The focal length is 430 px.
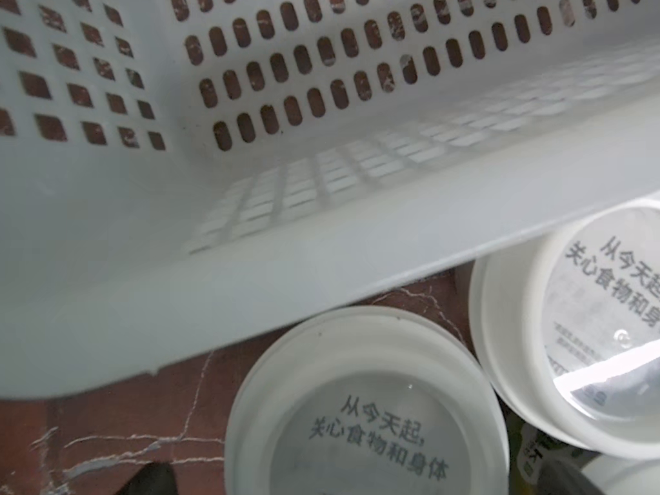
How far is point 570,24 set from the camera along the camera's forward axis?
164mm

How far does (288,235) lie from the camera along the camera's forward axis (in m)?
0.073

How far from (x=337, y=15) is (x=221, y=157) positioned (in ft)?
0.222

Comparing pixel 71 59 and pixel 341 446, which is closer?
pixel 341 446

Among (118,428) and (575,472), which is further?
(118,428)

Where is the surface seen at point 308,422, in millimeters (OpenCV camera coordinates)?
(-5, 40, 108)

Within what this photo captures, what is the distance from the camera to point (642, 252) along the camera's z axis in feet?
0.355

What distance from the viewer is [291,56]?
0.166 metres

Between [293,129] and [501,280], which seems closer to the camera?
[501,280]

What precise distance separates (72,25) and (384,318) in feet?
0.407

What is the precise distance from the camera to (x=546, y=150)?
0.071 meters

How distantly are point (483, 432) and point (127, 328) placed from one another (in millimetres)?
80

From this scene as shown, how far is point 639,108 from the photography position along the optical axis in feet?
0.232

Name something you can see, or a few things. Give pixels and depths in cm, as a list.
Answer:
- white basket (6, 284): 8.1 cm

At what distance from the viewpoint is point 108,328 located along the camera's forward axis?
0.235ft

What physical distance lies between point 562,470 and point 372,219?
63 mm

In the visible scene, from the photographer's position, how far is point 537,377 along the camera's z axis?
0.333ft

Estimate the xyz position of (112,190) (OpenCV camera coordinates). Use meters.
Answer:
(-0.061, -0.015, 0.127)
